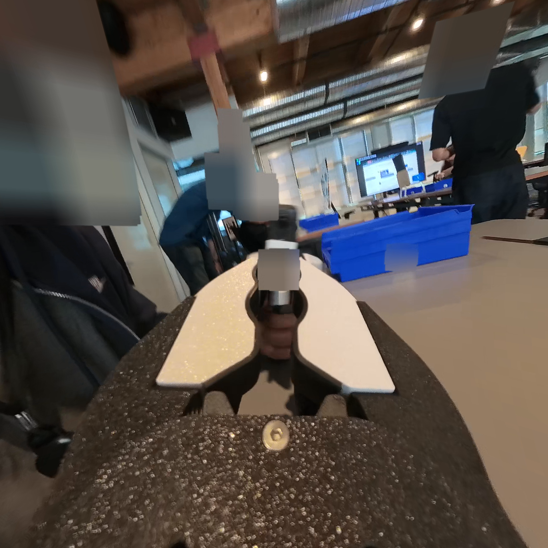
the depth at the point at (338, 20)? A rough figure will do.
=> 2.1 m
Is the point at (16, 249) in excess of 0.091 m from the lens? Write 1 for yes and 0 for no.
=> 1
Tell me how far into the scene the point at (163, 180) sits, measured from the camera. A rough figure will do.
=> 3.5 m
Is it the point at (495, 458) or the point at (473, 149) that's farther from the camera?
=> the point at (473, 149)
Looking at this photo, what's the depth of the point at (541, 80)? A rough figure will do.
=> 4.7 m
